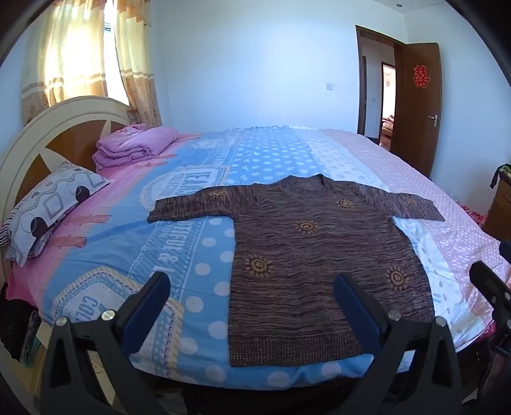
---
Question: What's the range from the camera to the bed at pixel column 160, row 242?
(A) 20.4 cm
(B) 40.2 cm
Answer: (B)

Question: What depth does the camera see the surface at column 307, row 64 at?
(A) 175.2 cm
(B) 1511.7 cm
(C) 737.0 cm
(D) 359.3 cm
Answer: (A)

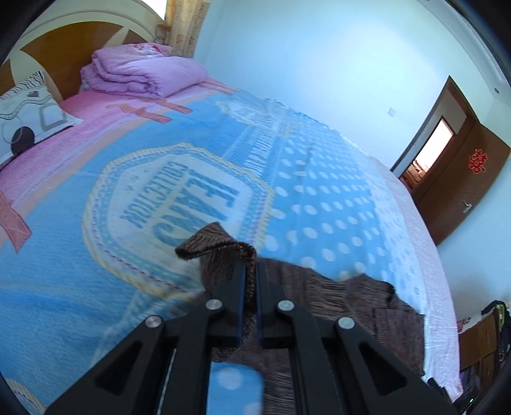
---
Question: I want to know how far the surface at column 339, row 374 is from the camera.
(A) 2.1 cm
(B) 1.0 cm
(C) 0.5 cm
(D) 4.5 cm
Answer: (D)

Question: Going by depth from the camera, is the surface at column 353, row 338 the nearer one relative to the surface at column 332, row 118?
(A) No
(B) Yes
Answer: (B)

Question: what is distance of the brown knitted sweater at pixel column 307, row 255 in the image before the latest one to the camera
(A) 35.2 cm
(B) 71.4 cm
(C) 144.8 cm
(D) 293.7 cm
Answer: (A)

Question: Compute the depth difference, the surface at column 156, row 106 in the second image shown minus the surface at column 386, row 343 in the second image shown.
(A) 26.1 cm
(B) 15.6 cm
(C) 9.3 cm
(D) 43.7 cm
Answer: (A)

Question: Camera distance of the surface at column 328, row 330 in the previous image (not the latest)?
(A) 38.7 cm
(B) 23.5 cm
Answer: (B)

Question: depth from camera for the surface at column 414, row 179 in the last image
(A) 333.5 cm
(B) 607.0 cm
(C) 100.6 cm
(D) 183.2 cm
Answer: (A)

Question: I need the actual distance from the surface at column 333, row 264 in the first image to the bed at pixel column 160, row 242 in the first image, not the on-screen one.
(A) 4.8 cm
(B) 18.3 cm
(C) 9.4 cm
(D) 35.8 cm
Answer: (D)

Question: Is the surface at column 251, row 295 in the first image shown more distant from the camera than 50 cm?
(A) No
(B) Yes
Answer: (A)

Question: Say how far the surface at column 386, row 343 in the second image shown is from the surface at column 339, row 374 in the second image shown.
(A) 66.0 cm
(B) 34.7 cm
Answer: (B)

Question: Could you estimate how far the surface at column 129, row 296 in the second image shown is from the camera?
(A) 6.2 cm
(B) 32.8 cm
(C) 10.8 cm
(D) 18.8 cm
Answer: (D)

